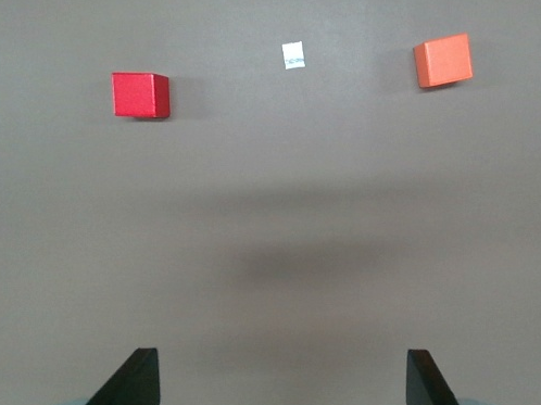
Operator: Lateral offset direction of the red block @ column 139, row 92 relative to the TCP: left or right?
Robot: left
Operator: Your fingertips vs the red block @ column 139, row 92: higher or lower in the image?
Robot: lower
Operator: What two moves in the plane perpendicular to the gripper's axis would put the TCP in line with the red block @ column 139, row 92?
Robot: 185 millimetres to the left / 156 millimetres up
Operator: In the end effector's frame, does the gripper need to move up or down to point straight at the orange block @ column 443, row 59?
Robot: up
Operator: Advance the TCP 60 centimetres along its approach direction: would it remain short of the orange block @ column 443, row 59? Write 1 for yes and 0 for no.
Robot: 0
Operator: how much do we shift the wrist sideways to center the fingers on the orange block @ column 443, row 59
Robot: 158 millimetres to the right
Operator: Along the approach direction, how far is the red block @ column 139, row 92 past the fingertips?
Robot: 327 millimetres
